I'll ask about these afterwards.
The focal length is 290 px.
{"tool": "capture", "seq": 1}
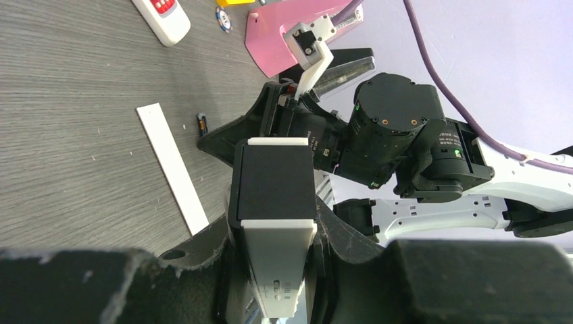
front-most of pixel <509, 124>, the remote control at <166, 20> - the remote control at <166, 20>
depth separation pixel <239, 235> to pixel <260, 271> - 22 mm
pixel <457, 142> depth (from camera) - 289 mm
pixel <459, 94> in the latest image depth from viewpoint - 712 mm
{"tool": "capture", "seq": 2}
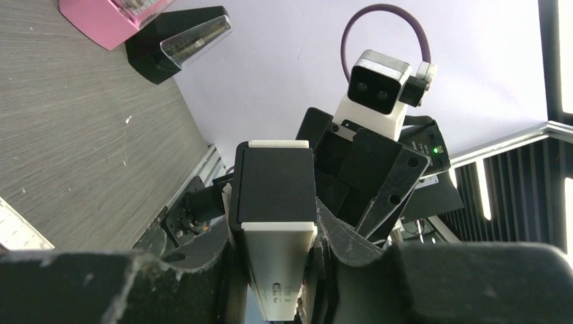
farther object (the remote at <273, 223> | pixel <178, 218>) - pixel <178, 218>
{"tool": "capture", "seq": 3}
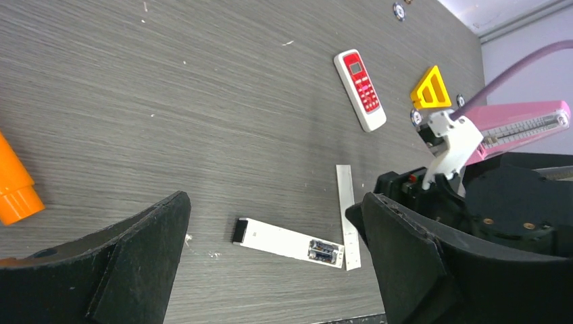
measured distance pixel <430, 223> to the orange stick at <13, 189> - 269 mm
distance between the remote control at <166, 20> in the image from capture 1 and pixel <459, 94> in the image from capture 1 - 686 mm
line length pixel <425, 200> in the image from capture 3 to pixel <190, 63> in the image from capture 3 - 293 mm
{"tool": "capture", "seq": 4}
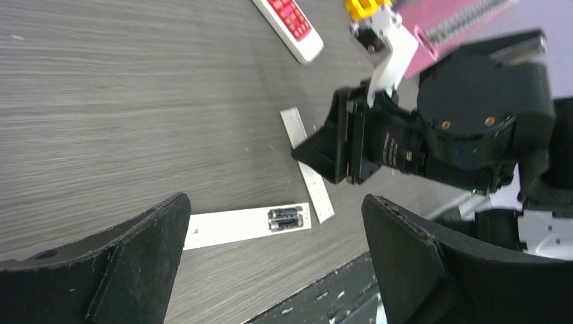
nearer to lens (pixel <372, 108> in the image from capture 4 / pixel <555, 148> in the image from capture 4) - pixel <555, 148> in the image from capture 4
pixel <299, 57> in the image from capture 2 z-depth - 761 mm
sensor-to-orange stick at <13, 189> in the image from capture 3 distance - 208 mm
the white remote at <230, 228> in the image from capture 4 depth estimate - 277 mm
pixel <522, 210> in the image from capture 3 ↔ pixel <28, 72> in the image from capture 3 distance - 395 mm
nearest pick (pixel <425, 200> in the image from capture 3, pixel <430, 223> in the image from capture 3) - pixel <430, 223> in the image from capture 3
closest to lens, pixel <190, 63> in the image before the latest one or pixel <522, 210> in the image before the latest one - pixel <522, 210> in the image before the latest one
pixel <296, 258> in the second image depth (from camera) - 90 mm
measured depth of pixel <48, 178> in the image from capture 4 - 219 mm
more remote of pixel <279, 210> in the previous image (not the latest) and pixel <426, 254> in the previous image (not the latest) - pixel <279, 210> in the previous image (not the latest)
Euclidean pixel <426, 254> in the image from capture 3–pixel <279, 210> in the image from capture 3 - 282 mm
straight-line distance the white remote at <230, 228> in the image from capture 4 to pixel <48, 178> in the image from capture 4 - 148 mm
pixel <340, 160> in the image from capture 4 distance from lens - 298 mm
